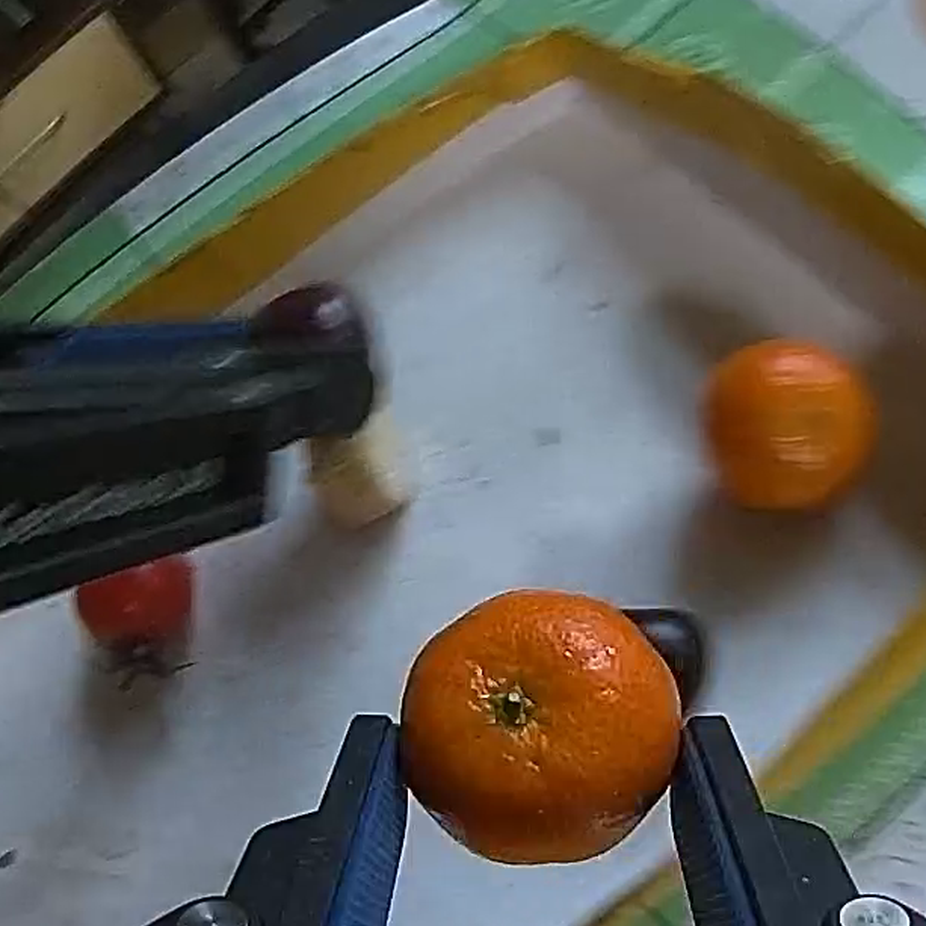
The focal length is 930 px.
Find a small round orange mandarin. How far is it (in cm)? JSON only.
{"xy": [541, 725], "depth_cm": 10.8}
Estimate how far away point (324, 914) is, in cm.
8.0
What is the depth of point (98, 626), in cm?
20.7
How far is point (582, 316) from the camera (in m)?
0.23
